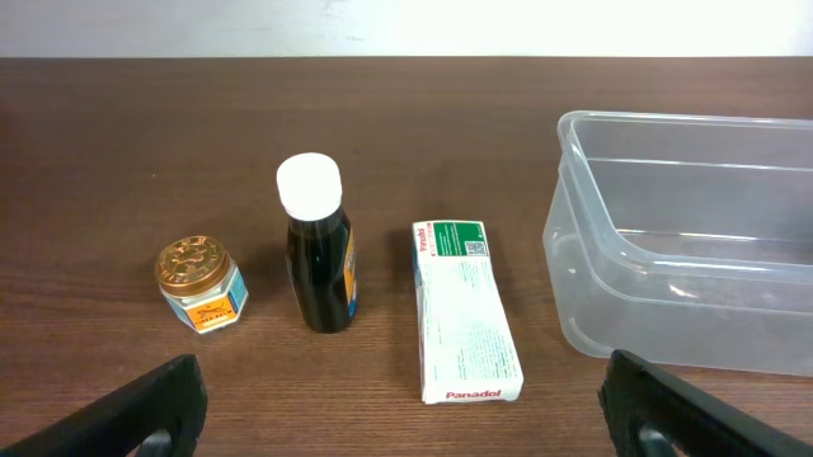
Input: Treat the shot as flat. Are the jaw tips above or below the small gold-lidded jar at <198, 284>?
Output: Below
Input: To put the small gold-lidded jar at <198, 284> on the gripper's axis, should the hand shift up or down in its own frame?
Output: down
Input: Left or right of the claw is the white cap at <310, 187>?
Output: left
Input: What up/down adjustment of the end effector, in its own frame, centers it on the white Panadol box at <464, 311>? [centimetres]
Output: 7.6 down
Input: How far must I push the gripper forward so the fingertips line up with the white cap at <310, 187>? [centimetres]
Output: 11.2
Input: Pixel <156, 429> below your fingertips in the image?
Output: Yes
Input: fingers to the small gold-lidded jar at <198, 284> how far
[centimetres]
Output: 17.6
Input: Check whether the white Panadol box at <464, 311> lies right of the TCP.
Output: Yes
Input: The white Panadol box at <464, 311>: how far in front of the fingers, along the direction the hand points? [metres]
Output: 0.124
